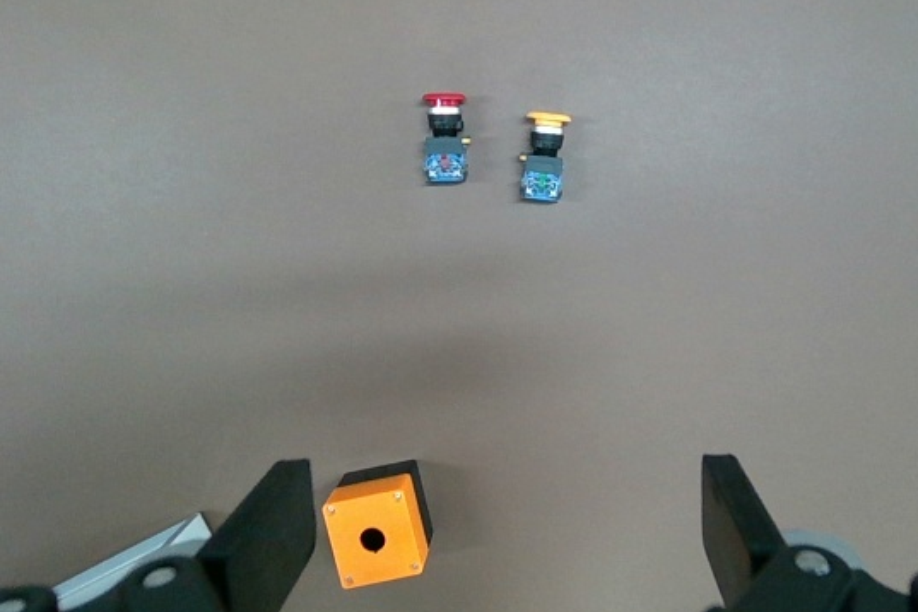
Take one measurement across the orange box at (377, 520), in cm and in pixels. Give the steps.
True span ≈ 9.7 cm
Edge pixels: (366, 469), (390, 579)
Span in pixels = √((390 − 366)² + (579 − 469)²) = 113 px
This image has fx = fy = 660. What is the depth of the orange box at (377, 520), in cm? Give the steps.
Depth = focal length × true span ÷ span in pixels = 660 × 9.7 ÷ 113 = 56.7 cm
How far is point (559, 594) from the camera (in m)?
0.638
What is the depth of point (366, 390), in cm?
61.9
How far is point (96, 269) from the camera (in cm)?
60.6
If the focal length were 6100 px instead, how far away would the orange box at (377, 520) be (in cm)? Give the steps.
Depth = focal length × true span ÷ span in pixels = 6100 × 9.7 ÷ 113 = 523.6 cm
